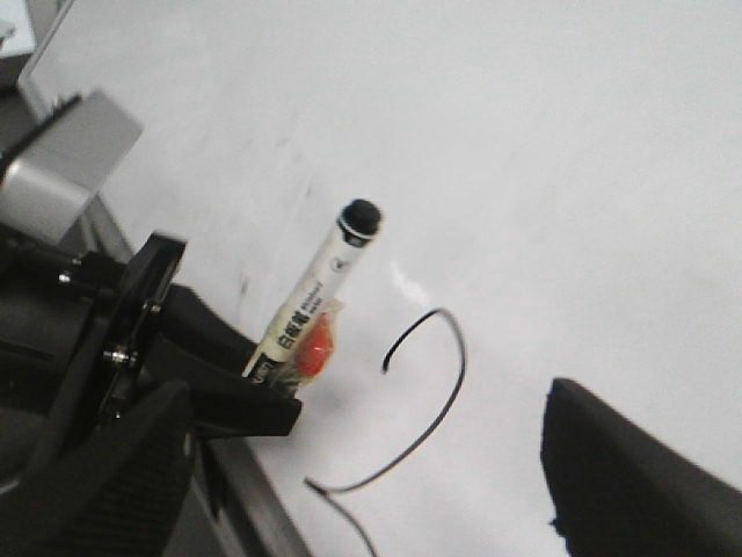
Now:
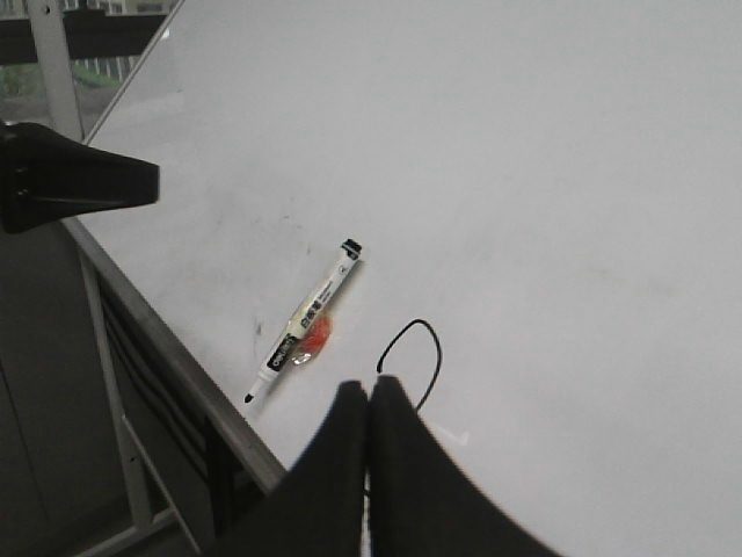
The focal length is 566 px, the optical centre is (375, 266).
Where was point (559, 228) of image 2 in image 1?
[646, 215]
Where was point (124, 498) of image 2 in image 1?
hidden
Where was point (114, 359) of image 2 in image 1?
hidden
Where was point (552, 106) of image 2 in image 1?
[654, 32]
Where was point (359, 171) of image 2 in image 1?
[378, 96]
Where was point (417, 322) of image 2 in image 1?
[438, 312]
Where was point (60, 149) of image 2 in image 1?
moved
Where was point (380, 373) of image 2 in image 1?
[387, 371]
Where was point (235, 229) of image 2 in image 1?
[222, 154]
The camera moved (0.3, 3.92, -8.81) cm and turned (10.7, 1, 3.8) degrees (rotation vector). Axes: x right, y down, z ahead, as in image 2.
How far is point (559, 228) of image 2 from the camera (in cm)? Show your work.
In image 1: (646, 215)
Lens distortion: small
With the camera's turn undone = (646, 215) rotated by (-10.7, -1, -3.8) degrees = (633, 304)
Disparity in y = 304 - 228 = 76 px
Pixels from centre = 304 - 266 = 38 px
Depth = (focal length * move down - pixels from centre * move ahead) / disparity = (566 * 3.92 - 38 * (-8.81)) / 76 = (2218.72 - (-334.78)) / 76 = 2553.5 / 76 = 33.6 cm
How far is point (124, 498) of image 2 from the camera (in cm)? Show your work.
In image 1: hidden, so can't triangulate
Depth by eye ~ 120.1 cm
